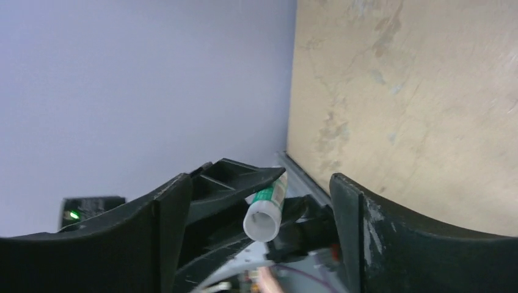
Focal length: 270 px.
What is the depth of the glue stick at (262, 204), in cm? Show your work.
Real size: about 1.7 cm
Edge pixels: (251, 202), (281, 209)
Size in the image = sqrt((281 - 251)^2 + (209 - 202)^2) = 31 px
Depth = focal length * real size / size in the image = 270 * 1.7 / 31 = 14.8 cm
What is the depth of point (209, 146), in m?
0.714
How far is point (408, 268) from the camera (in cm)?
7.0
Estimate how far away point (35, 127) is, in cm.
55.2
